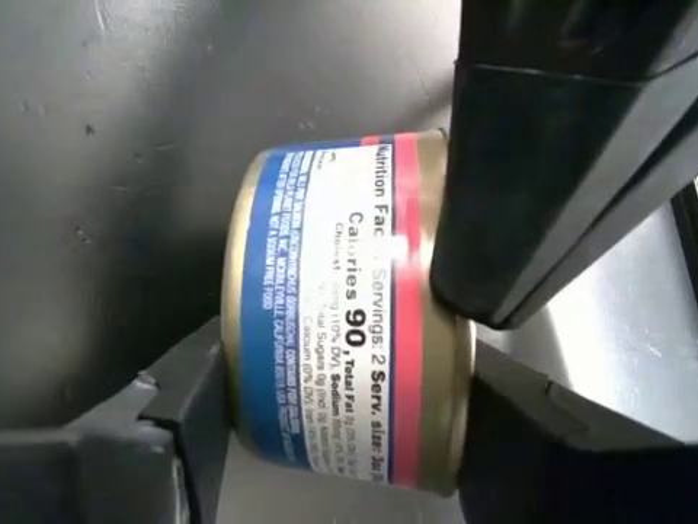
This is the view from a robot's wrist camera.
Measure the salmon can for me, longest side. (Unit: cm) Number only.
=> 6.4
Determine whether the salmon can is narrower than 7cm.
=> yep
please estimate depth for the salmon can
(Unit: cm) Number only.
=> 7.7
